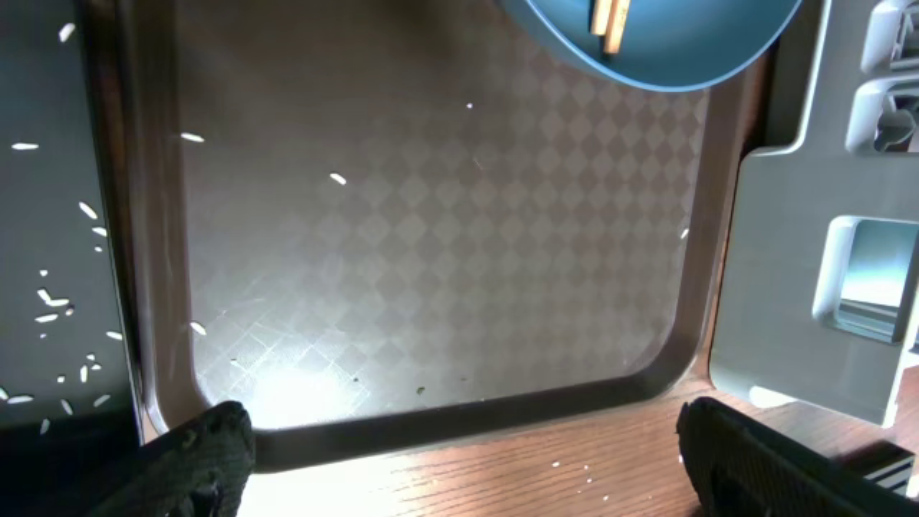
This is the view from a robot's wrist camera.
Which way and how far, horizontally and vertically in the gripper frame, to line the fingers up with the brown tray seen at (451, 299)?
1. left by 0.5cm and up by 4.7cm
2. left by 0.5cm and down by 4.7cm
2
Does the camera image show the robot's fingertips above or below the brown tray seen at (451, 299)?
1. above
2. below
2
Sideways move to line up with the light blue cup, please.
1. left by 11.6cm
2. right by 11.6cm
2
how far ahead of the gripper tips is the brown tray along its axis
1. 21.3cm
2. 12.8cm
2
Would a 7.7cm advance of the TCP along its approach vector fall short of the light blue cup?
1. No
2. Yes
2
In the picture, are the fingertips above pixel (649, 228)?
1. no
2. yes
1
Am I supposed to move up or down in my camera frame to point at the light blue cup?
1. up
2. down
1
